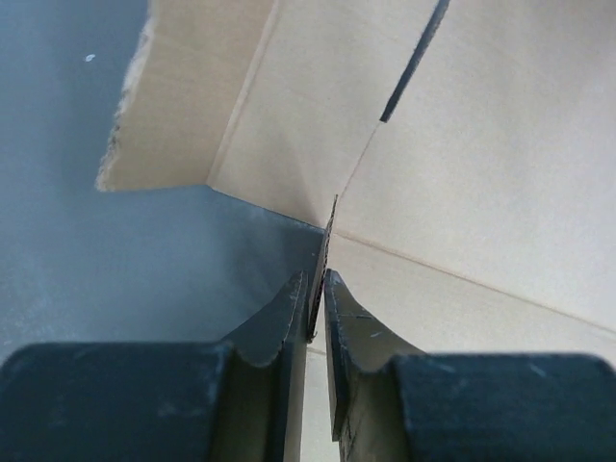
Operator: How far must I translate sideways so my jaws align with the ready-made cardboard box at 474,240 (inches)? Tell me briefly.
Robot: Approximately 3.3 in right.
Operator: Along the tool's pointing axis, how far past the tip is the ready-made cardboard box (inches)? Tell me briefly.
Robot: Something like 1.8 in.
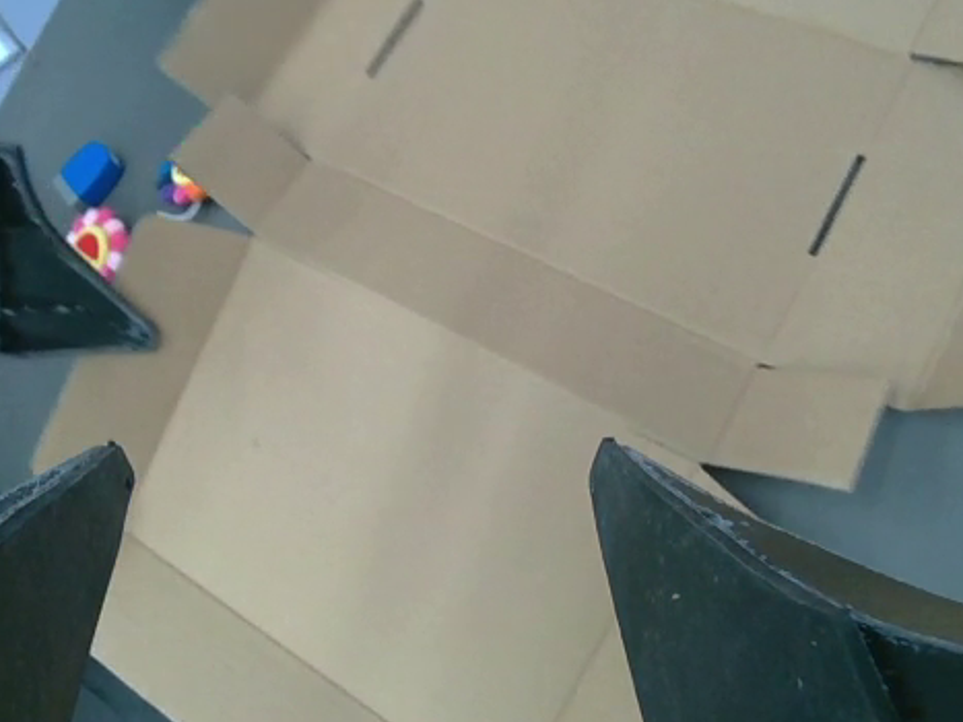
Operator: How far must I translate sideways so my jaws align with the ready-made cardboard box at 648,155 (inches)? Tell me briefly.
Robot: Approximately 6.1 in right.
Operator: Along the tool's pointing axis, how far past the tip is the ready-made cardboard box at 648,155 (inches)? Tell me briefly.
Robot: Something like 11.4 in.
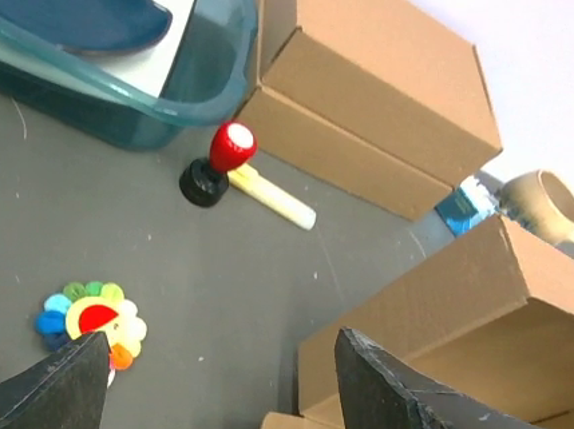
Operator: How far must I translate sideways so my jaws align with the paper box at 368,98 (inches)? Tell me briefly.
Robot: Approximately 5.5 in right.
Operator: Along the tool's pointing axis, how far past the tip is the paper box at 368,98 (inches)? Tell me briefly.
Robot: Something like 14.4 in.
